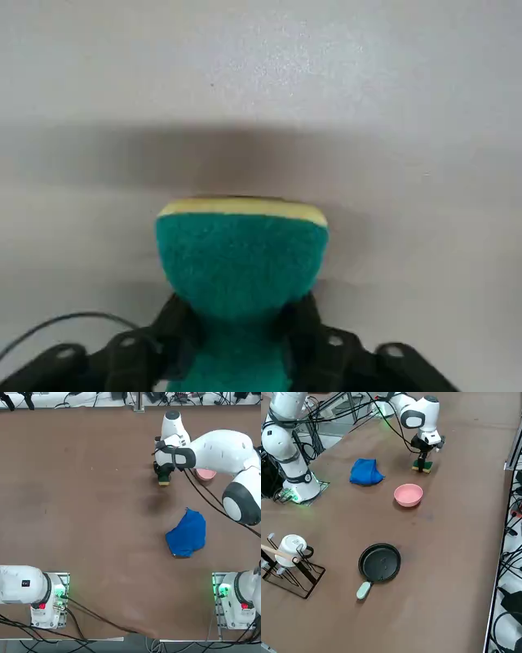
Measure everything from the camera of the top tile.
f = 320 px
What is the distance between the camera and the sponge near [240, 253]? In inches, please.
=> 4.7
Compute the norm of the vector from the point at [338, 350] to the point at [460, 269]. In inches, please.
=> 4.0
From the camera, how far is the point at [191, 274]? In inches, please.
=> 4.7
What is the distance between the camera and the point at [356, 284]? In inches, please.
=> 6.3
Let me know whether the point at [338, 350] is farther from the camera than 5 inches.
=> No.
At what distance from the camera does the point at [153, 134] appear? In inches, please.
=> 5.5
